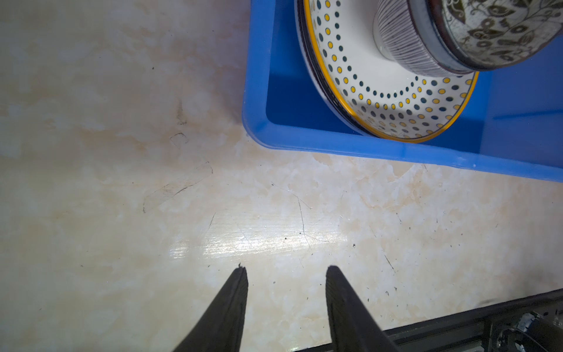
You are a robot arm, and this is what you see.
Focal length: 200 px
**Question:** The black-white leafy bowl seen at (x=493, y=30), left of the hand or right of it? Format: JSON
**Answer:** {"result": "right"}

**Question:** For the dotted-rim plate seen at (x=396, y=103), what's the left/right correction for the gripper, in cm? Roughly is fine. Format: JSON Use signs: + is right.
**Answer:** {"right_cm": 12}

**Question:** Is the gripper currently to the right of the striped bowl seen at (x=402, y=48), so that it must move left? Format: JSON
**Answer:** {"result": false}

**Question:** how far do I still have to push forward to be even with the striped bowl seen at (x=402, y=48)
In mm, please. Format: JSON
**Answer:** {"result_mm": 107}

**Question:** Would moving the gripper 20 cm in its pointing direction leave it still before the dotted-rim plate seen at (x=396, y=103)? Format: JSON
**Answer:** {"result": false}

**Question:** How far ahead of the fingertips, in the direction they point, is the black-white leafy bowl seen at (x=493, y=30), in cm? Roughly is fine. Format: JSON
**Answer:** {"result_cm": 12}

